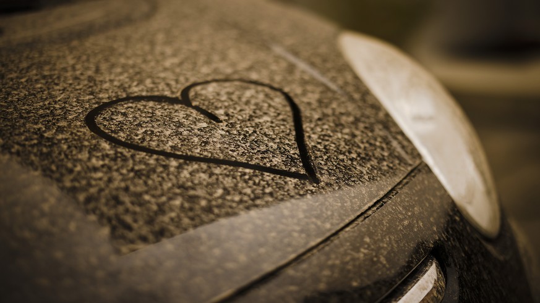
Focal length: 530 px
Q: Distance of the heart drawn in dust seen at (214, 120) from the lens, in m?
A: 0.636 m
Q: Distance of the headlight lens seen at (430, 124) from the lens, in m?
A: 0.771 m
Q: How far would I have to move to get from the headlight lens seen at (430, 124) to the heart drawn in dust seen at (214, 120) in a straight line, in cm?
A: 33.1 cm
